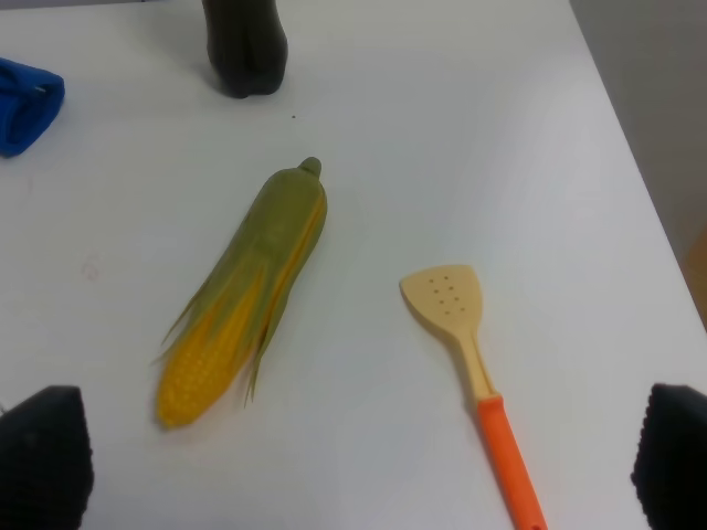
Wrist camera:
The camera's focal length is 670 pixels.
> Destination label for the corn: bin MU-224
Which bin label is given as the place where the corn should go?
MU-224
> Calculate the distance from the white table at pixel column 530, row 133 to point column 9, row 469. [mm]
514 millimeters
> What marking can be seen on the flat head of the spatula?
It has a group of small dark holes in it.
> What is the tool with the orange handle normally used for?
Flipping or turning food while cooking
> distance from camera to the white table at pixel column 530, row 133? [mm]
548 millimeters
> How far off is point column 460, row 202 from whoever took this picture? [mm]
500 millimeters
> How much farther from the camera is point column 162, row 179 than point column 9, row 469? [mm]
419 millimeters
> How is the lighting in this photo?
Soft and even, with faint shadows
